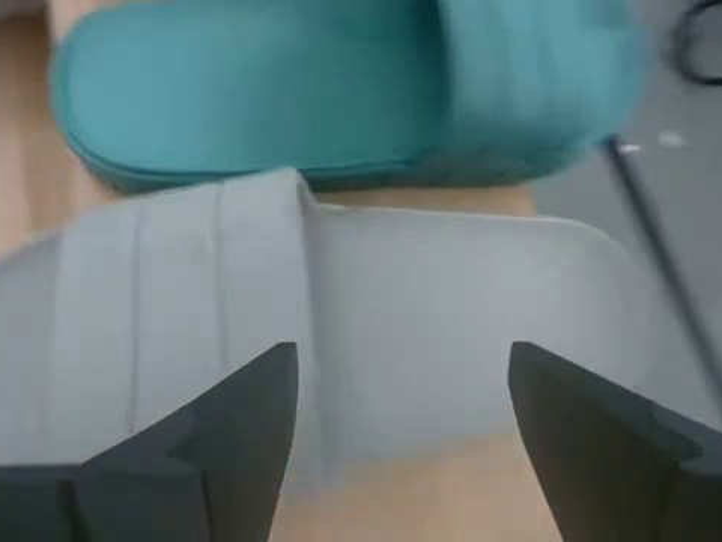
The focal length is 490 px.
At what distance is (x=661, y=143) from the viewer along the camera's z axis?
5.157 feet

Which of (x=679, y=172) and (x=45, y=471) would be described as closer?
(x=45, y=471)

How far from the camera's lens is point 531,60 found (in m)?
0.19

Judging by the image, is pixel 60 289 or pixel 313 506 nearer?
pixel 60 289

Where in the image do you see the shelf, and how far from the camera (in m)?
(411, 494), 0.183 m

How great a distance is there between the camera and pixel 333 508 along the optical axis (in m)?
0.18

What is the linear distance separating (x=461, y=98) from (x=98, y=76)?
0.445 feet

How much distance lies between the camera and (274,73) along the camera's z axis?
199 millimetres

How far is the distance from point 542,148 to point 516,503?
5.72 inches

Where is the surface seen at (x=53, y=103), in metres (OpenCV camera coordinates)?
(-0.112, -0.061, 0.177)

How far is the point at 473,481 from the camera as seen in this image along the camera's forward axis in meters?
0.19

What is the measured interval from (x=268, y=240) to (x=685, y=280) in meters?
1.63

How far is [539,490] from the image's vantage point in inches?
7.57

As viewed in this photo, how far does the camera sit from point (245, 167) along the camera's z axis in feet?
0.60

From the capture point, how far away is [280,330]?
137 mm

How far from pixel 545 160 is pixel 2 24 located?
40.9 cm

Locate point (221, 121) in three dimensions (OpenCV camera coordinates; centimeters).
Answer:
(-5.3, -5.8, 18.8)

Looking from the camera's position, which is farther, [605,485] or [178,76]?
[178,76]
